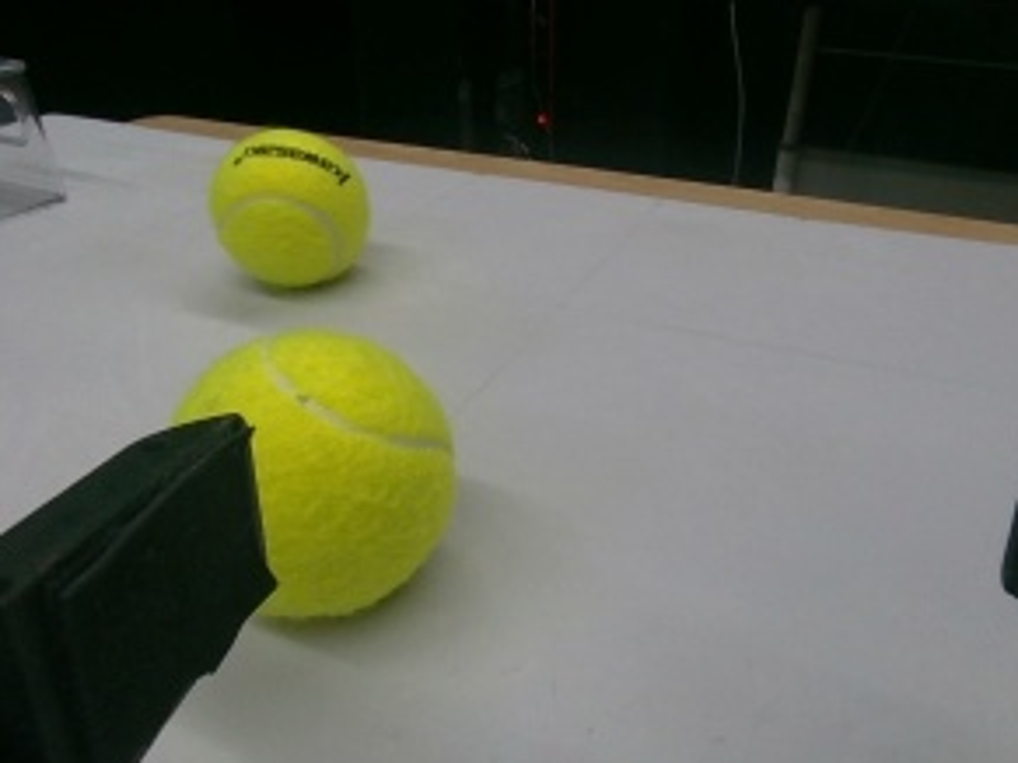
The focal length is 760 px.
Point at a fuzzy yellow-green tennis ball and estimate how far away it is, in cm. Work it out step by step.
Pixel: (341, 411)
Opposite edges: (275, 338), (388, 594)
Apparent size = √((388 - 275)² + (594 - 338)²) = 280 px
Actual size ≈ 6.2 cm
Depth = focal length × actual size / apparent size = 760 × 6.2 / 280 = 16.8 cm
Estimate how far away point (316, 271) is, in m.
0.322
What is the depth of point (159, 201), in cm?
43.6
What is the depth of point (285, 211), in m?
0.301
